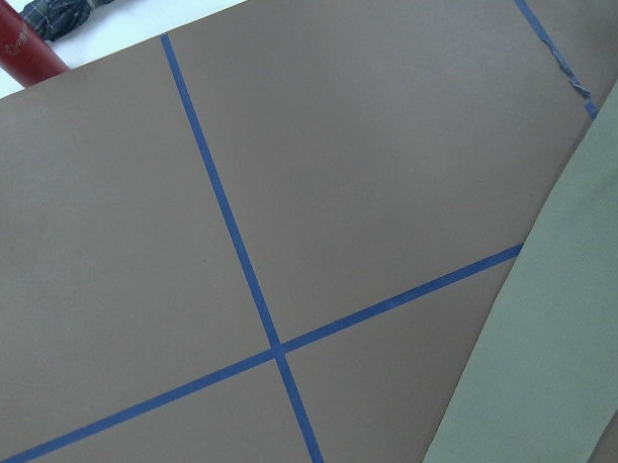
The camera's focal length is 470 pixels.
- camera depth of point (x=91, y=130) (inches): 21.5
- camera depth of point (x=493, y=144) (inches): 19.8
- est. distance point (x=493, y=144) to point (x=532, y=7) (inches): 7.1
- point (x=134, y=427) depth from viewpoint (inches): 18.0
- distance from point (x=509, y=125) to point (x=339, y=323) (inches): 11.0
